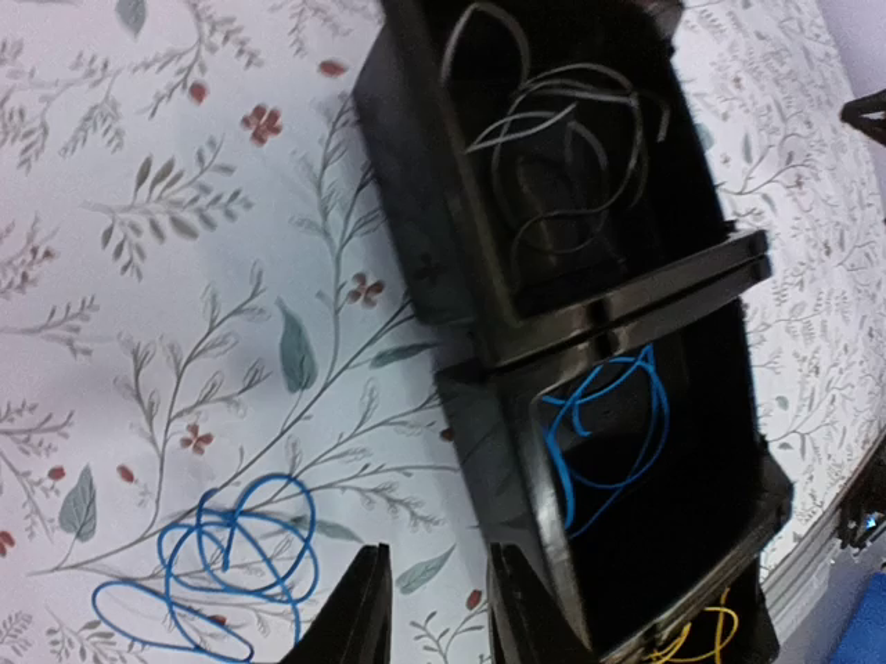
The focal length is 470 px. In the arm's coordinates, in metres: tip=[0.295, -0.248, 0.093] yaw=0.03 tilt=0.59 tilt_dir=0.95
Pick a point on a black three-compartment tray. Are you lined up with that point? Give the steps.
Black three-compartment tray: pixel (666, 245)
Going straight down, the gripper lands at: (352, 460)
Offset right in the picture ≈ 0.162 m
Offset up in the picture ≈ 0.096 m
Picture right, in the arm's axes = (cos(yaw), sin(yaw)) = (cos(0.03), sin(0.03)) = (1.000, 0.030)
Picture up, in the arm's axes = (-sin(yaw), cos(yaw)) = (-0.030, 1.000)
Move = offset right × picture right + offset up × picture up = 0.162 × (1.000, 0.030) + 0.096 × (-0.030, 1.000) = (0.159, 0.101) m
Target = tip + move = (0.295, -0.248) + (0.159, 0.101) = (0.454, -0.147) m
Length of the move = √(0.159² + 0.101²) = 0.188 m
Lined up (within 0.02 m)? 0.188 ≥ 0.02, so no
